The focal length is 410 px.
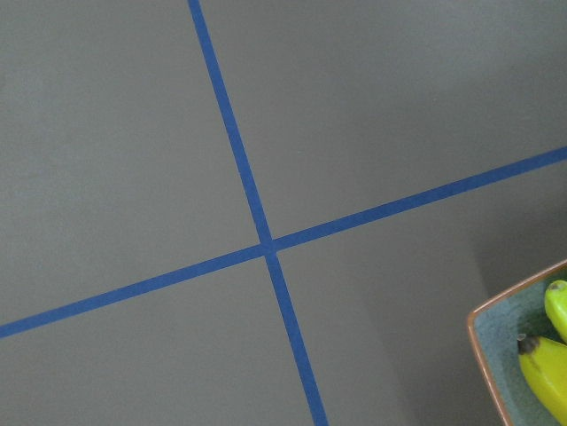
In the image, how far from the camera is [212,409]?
0.313 meters

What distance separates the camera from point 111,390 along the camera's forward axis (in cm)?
32.3

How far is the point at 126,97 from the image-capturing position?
36.9 cm

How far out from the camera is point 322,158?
0.342 m

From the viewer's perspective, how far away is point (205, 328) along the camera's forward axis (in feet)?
1.065

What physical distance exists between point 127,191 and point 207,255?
9.1cm

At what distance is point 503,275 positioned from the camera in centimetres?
31.0

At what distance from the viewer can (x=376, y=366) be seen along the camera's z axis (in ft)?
1.010

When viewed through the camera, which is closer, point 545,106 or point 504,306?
point 504,306

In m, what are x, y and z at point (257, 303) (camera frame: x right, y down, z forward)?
(-0.021, 0.070, 0.325)

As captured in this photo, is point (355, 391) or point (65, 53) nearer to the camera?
point (355, 391)

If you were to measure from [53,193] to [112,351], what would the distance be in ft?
0.481

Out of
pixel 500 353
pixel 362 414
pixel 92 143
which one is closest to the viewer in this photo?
pixel 500 353

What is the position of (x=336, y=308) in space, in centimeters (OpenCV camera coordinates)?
(4.1, 7.2, 31.8)

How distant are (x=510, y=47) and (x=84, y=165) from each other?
0.379 meters

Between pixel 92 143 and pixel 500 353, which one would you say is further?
pixel 92 143

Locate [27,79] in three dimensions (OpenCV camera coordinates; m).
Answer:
(-0.239, -0.126, 0.382)

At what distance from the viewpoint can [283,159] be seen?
0.345 metres

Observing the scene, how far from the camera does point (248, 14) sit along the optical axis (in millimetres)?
374

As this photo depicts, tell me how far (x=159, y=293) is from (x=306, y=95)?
0.206 meters

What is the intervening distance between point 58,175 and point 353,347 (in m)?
0.288

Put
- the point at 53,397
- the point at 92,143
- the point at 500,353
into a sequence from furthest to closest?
1. the point at 92,143
2. the point at 53,397
3. the point at 500,353

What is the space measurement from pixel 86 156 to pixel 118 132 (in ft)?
0.114
